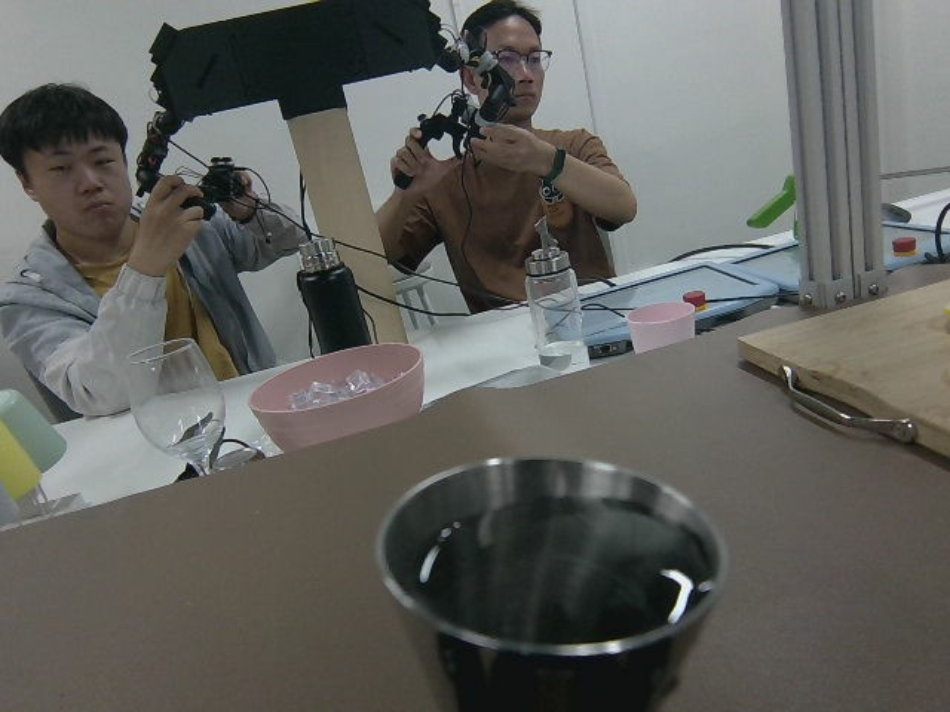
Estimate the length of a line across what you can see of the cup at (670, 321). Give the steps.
True size ≈ 6.9 cm
Edges: (630, 332), (694, 316)
Size in the image = sqrt((694 - 630)^2 + (332 - 316)^2) = 66 px
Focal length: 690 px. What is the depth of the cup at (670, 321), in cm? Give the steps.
Distance = focal length * true size / size in the image = 690 * 6.9 / 66 = 72.1 cm
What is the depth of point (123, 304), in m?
1.113
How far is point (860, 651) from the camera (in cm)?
25.7
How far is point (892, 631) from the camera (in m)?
0.263
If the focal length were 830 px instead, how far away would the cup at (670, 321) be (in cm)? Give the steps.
Distance = focal length * true size / size in the image = 830 * 6.9 / 66 = 86.8 cm
